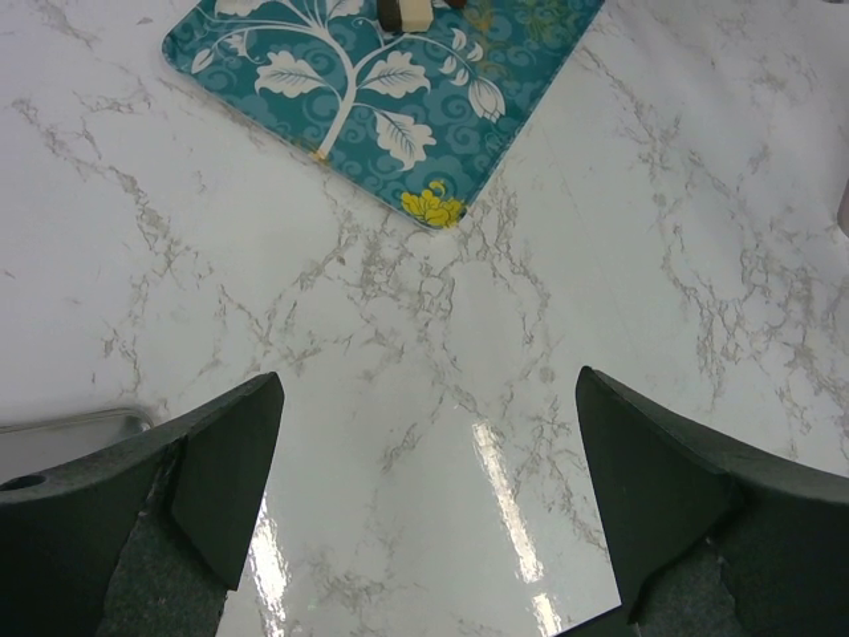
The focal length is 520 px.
**Question:** Is the steel tray at (66, 431) right of the gripper or left of it?
**Answer:** left

**Question:** Along the gripper's pointing direction, would the steel tray at (66, 431) lie beyond a 10 cm advance?
**Answer:** No

